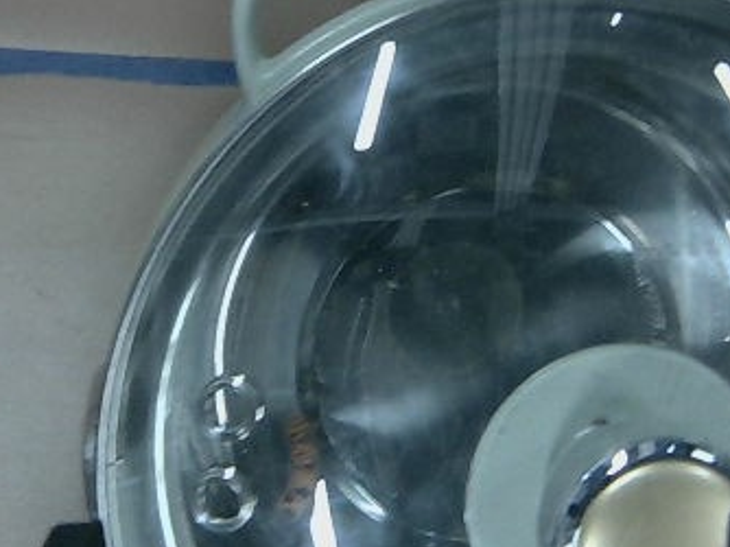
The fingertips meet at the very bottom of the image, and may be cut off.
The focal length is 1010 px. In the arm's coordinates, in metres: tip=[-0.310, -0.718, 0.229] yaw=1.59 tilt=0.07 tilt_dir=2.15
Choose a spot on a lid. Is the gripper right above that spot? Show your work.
Lid: at (298, 381)
Where the gripper would land: (338, 317)
Error right in the image ≈ -0.013 m
Error up in the image ≈ -0.020 m
Image right, in the arm's axes = (cos(yaw), sin(yaw)) = (cos(1.59), sin(1.59)) = (-0.019, 1.000)
Image up, in the arm's axes = (-sin(yaw), cos(yaw)) = (-1.000, -0.019)
Move = error right × image right + error up × image up = -0.013 × (-0.019, 1.000) + (-0.020) × (-1.000, -0.019) = (0.020, -0.013) m
New position = tip + move = (-0.310, -0.718) + (0.020, -0.013) = (-0.290, -0.731) m
Distance to move = √(0.020² + (-0.013)²) = 0.024 m
Lined up (within 0.02 m)? 0.024 ≥ 0.02, so no
